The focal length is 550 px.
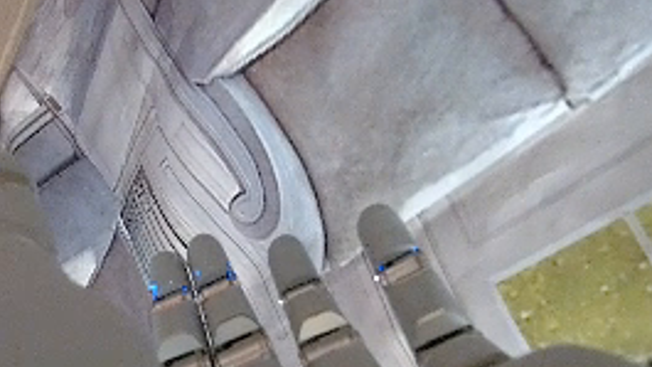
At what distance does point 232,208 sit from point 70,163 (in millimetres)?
253

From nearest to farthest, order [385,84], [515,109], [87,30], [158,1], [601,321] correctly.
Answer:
1. [601,321]
2. [515,109]
3. [385,84]
4. [158,1]
5. [87,30]

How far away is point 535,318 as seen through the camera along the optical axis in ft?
1.207

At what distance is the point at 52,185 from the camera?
2.070ft

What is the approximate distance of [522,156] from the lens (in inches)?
15.07

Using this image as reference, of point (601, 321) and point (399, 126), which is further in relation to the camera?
point (399, 126)

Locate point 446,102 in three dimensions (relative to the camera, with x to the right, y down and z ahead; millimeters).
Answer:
(71, -45, 404)

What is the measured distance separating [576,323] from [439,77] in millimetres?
162

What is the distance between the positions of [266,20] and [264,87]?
1.82 inches

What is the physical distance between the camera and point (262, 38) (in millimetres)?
447

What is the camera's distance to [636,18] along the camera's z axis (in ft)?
1.145

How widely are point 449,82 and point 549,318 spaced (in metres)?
0.148

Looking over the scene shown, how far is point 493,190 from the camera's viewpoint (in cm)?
39.1

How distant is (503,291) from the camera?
38.0cm

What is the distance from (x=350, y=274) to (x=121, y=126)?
11.10 inches

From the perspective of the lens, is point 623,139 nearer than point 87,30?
Yes

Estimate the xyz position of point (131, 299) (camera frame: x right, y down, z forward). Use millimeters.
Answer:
(-237, 127, 629)

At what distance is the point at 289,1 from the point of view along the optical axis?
0.429 m

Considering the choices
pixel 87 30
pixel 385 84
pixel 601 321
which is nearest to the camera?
pixel 601 321

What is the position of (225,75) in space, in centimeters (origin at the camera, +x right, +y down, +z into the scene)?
(-8.6, -8.1, 46.6)

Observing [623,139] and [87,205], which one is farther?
[87,205]

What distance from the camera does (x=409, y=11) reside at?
0.402m

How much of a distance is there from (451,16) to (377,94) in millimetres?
63
